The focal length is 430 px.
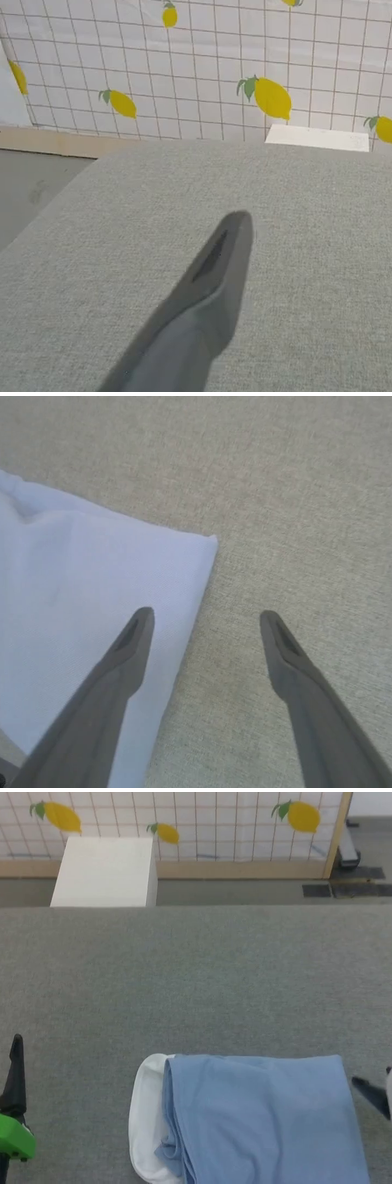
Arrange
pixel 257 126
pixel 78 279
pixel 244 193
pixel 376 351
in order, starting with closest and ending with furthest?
pixel 376 351, pixel 78 279, pixel 244 193, pixel 257 126

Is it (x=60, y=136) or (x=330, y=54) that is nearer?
(x=330, y=54)

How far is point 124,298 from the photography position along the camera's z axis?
0.28 m

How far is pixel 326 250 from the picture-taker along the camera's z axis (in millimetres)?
287

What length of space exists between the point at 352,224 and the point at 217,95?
26.20 inches

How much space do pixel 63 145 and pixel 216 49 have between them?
451mm

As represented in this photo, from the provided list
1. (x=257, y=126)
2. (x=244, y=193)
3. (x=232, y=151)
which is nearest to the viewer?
(x=244, y=193)

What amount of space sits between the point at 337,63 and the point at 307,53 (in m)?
0.06

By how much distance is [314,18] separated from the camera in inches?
30.39

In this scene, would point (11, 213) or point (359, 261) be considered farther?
point (11, 213)

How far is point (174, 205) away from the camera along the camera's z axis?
14.07 inches

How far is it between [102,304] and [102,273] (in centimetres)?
2.9

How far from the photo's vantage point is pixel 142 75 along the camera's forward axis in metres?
0.95

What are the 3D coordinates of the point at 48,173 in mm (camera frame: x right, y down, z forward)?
(-319, -52, 1088)

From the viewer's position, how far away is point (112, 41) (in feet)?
3.04

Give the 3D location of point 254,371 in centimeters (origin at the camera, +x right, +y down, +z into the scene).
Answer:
(2.9, 9.0, 22.2)

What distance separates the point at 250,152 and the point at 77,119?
0.72 m

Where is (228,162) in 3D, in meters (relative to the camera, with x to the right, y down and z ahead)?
(0.030, -0.032, 0.408)

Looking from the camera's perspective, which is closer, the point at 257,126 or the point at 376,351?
the point at 376,351

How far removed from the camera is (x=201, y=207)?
34.9 cm

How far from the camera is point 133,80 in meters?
0.96

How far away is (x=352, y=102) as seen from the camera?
32.88 inches

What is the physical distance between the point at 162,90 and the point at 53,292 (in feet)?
2.34
